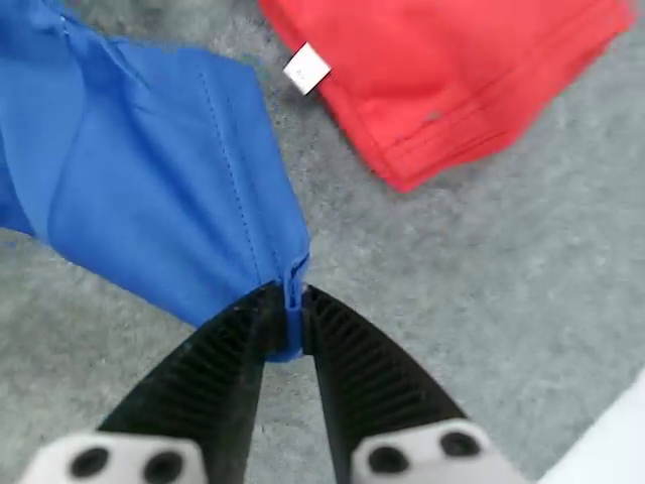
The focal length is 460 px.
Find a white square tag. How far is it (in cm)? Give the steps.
Pixel: (305, 70)
Opposite edges: (293, 81), (320, 56)
Size in pixels = sqrt((320 - 293)**2 + (81 - 56)**2) = 37 px
True size ~ 1.5 cm
Distance = focal length * true size / size in pixels = 460 * 1.5 / 37 = 18.6 cm
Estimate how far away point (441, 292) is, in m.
0.284
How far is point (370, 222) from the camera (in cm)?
24.8
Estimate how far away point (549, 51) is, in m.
0.196
